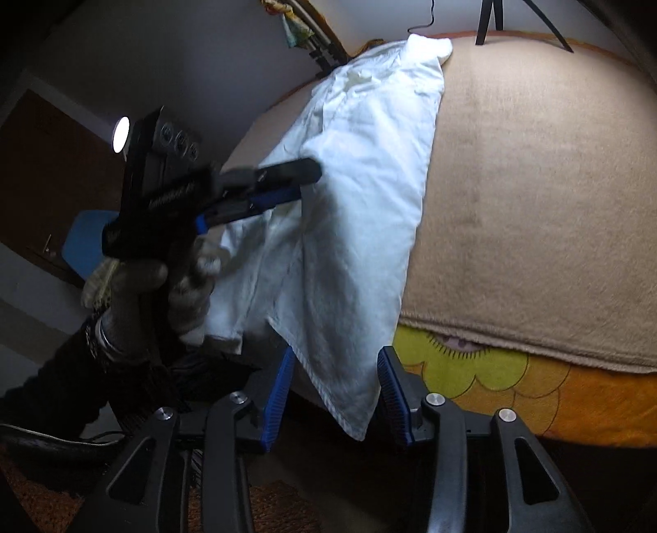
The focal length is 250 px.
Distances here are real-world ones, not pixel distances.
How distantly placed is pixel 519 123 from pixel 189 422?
0.288 m

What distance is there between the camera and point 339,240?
0.139m

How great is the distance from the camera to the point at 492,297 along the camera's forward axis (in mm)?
116

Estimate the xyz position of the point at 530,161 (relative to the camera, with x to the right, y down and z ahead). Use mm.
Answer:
(142, -89, 124)

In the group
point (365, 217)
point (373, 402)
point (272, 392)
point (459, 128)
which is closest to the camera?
point (272, 392)

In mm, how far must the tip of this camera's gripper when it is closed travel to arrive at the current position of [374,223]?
76

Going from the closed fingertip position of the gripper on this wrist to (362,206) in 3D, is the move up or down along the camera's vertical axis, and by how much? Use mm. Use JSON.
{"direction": "up", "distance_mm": 82}

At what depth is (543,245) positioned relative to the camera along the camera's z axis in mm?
105

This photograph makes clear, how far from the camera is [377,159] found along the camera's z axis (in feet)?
0.526

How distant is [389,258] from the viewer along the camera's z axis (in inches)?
5.36

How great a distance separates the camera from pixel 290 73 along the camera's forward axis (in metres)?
0.548

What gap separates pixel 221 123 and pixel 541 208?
1154 millimetres

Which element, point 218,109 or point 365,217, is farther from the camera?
point 218,109

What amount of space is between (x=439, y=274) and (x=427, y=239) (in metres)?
0.027

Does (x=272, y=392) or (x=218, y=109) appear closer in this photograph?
(x=272, y=392)

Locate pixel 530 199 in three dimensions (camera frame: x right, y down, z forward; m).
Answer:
(0.125, -0.054, 0.117)

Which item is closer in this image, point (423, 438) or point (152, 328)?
point (423, 438)

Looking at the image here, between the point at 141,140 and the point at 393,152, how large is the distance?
0.563ft

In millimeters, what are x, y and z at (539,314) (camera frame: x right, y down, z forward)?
(105, 16, 96)

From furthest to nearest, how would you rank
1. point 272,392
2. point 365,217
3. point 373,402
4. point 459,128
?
point 459,128
point 365,217
point 373,402
point 272,392

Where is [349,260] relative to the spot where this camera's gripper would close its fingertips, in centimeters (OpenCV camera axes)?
(0.7, -4.9, 0.5)

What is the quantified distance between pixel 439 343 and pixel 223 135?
1.216 m

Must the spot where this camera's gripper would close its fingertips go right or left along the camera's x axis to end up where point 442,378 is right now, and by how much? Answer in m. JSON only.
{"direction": "right", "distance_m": 0.058}

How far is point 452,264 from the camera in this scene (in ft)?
0.449

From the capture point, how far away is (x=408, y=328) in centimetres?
14.4

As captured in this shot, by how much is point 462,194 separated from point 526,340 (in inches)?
4.03

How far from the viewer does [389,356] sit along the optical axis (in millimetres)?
100
